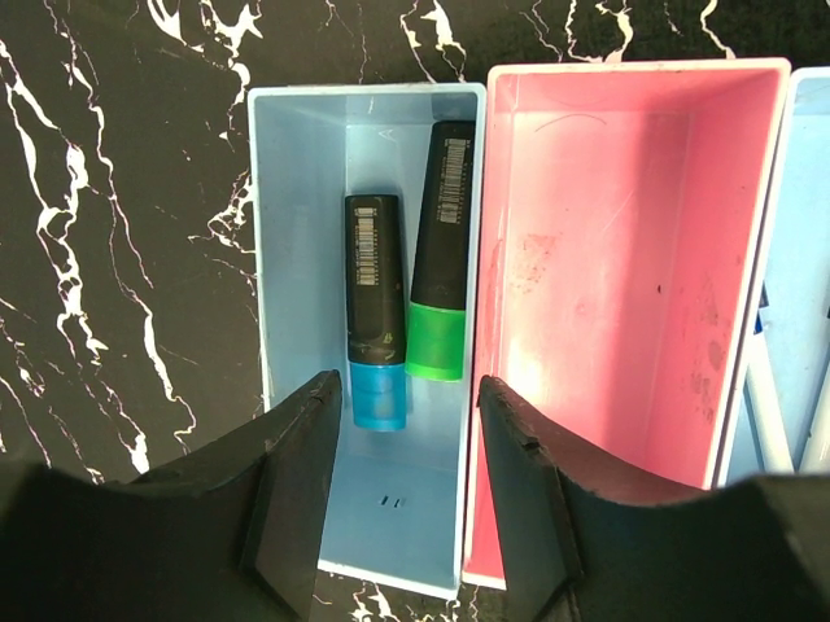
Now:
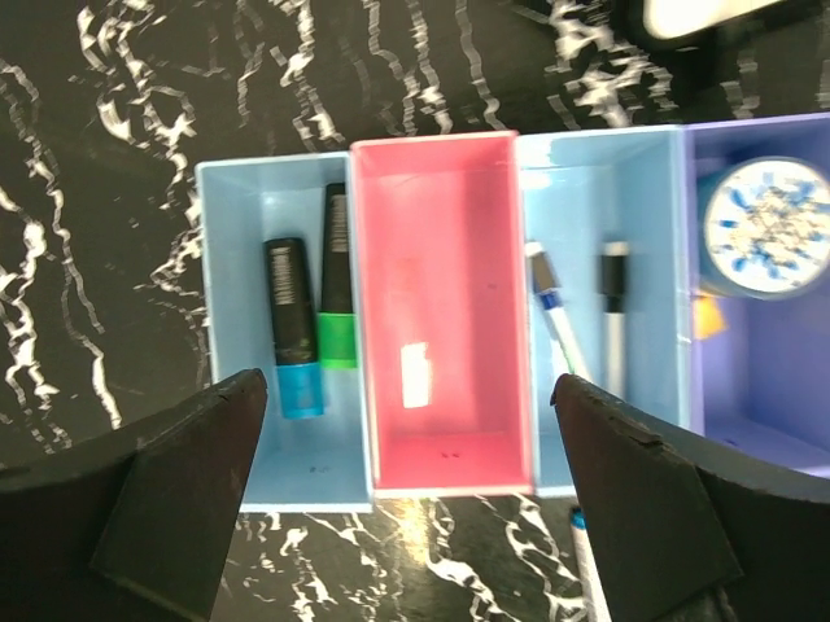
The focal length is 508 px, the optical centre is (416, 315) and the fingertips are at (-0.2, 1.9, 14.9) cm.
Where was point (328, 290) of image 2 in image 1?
[423, 273]
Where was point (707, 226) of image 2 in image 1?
out of view
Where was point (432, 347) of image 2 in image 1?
[558, 364]
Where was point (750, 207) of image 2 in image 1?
out of view
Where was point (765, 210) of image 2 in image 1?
out of view
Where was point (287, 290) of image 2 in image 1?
[370, 267]
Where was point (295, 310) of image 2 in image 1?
[377, 294]
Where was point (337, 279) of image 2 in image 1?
[439, 259]
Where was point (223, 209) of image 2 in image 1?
[292, 150]
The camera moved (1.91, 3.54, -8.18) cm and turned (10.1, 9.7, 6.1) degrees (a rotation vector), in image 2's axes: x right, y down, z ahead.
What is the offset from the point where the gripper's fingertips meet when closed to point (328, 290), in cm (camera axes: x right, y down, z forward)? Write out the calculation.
Same point in image 1: (423, 273)
Lens distortion: small
Corrected for the turn = (423, 273) rotated by (-10.1, -9.7, -6.1) degrees = (336, 367)
Shift in y = 367 − 290 = 77 px
Pixels from centre = 367 − 315 = 52 px
Depth = (focal length × move down − pixels from centre × move ahead) ÷ shift = (508 × 3.54 − 52 × (-8.18)) ÷ 77 = (1798.32 − (-425.36)) ÷ 77 = 2223.68 ÷ 77 = 28.9 cm
Right of the camera = (x − centre x) × depth ÷ focal length = (328 − 416) × 28.9 ÷ 508 = -5.0 cm
Down from the camera = (y − centre y) × depth ÷ focal length = (290 − 315) × 28.9 ÷ 508 = -1.4 cm
From the fingertips = (right, down, depth) − fingertips = (-5.0, -1.4, 28.9) − (-0.2, 1.9, 14.9) = (-4.8, -3.3, 14.0) cm
Is that point where the fingertips would close? no
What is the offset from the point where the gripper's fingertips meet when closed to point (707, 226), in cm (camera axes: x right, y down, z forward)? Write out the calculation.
Same point in image 1: out of view, so can't triangulate
Depth ≈ 22.6 cm
Right of the camera ≈ 13.1 cm
Down from the camera ≈ -4.0 cm
From the fingertips = (right, down, depth) − fingertips = (13.1, -4.0, 22.6) − (-0.2, 1.9, 14.9) = (13.3, -5.9, 7.7) cm
Is that point where the fingertips would close? no
